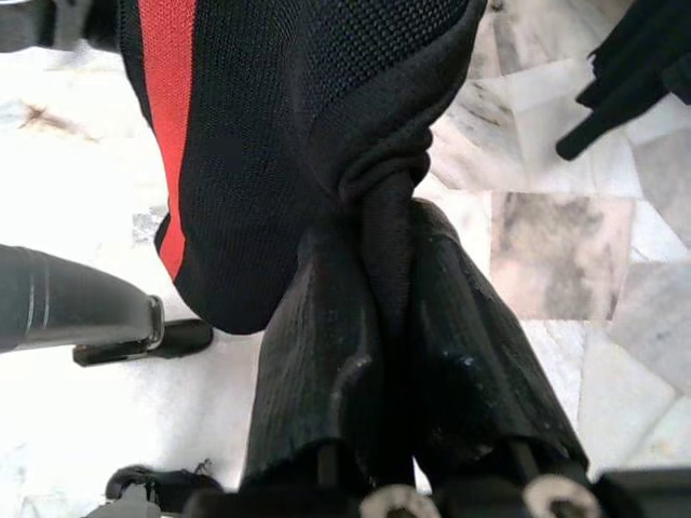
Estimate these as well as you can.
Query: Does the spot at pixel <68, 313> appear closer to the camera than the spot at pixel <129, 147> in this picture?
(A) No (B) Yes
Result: (B) Yes
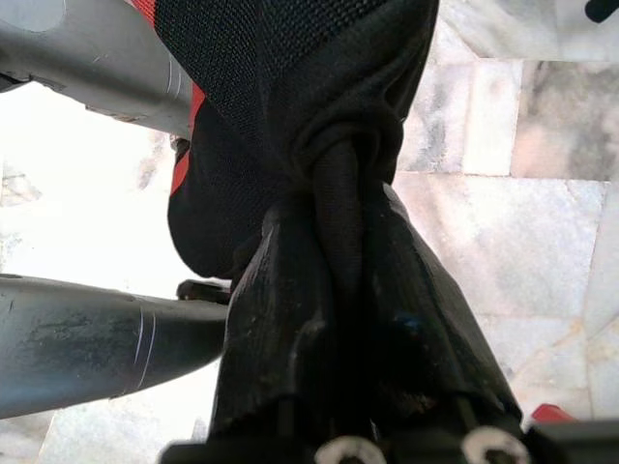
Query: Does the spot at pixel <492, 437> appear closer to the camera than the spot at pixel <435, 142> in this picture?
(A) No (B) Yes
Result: (B) Yes
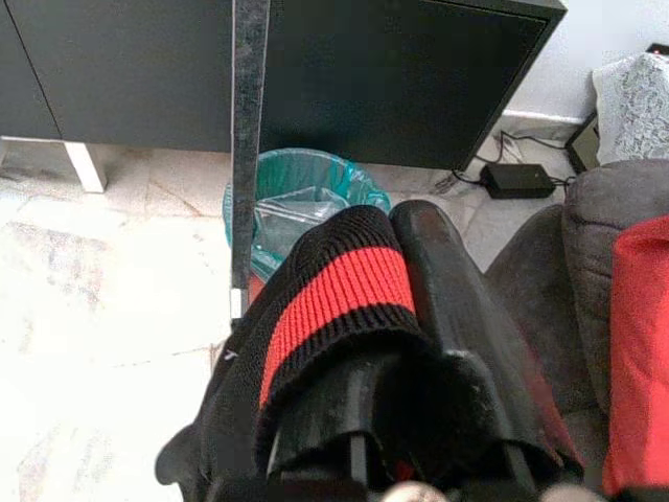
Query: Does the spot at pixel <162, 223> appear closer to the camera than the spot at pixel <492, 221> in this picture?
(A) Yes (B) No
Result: (A) Yes
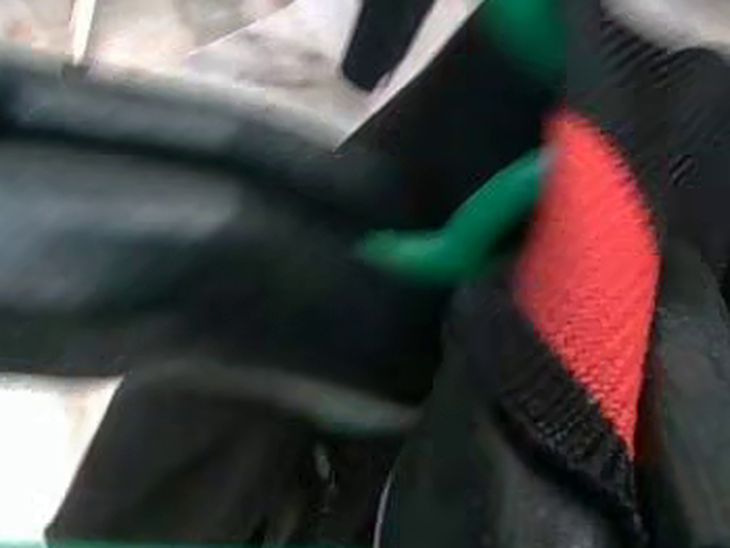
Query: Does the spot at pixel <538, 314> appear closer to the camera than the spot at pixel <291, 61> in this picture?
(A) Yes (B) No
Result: (A) Yes
